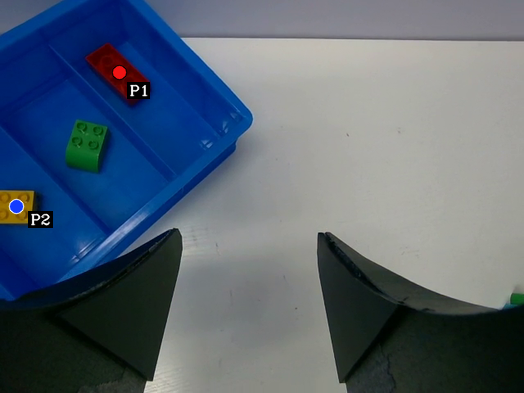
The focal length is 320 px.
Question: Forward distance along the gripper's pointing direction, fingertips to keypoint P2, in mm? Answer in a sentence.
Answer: Ignoring sideways offset, keypoint P2 is ahead of the fingertips along the approach axis by 100 millimetres.

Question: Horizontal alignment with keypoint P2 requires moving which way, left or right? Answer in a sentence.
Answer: Compared with the jaws, keypoint P2 is off to the left.

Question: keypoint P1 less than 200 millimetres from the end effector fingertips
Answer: No

